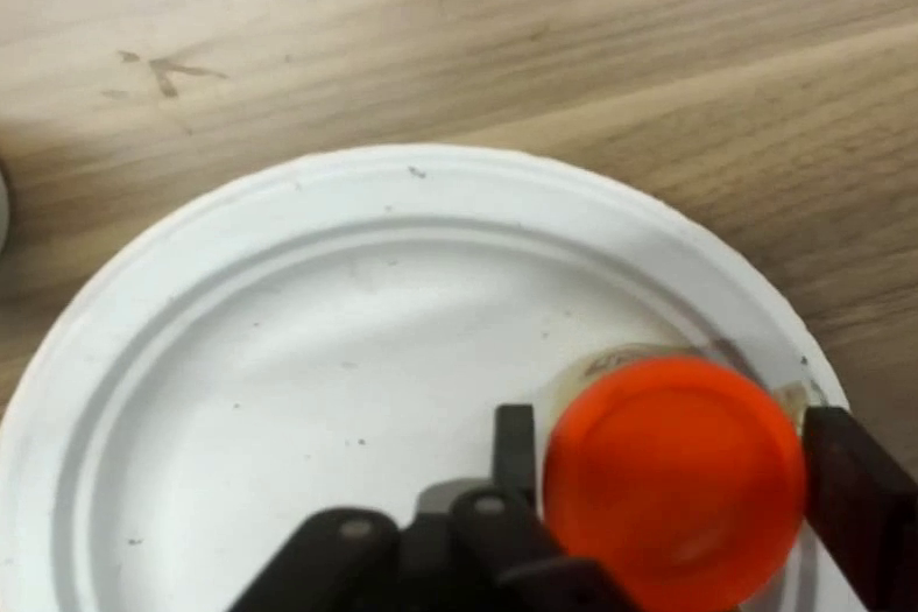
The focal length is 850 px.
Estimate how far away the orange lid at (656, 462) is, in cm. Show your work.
Real size ≈ 5.1 cm
Edges: (575, 399), (783, 562)
Size in pixels = √((783 - 575)² + (562 - 399)²) = 264 px
Distance from the camera = focal length · real size / size in pixels = 850 · 5.1 / 264 = 16.4 cm
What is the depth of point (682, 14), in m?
0.197
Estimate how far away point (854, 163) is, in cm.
20.5
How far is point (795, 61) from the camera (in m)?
0.199
